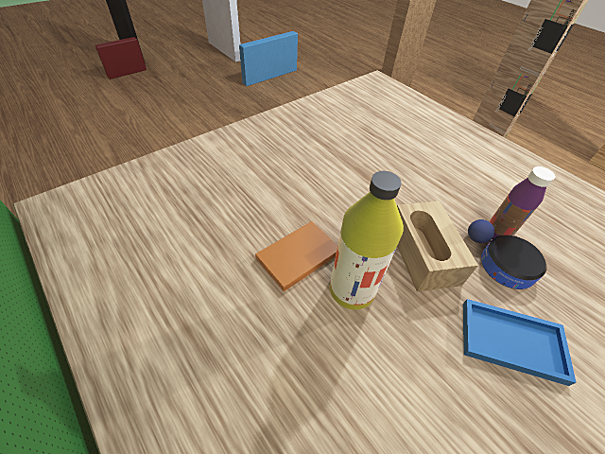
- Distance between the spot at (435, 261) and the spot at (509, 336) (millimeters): 140
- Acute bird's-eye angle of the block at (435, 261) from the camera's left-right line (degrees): 80
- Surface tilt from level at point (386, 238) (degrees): 63
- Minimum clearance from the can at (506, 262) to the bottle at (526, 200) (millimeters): 10
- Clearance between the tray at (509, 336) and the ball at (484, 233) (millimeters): 117
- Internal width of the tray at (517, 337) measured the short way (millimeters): 66
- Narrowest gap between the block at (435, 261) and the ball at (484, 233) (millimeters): 49
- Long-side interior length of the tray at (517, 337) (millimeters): 117
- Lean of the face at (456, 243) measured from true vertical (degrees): 90
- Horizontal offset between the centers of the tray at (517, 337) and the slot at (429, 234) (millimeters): 172
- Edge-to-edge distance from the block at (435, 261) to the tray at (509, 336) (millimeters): 28
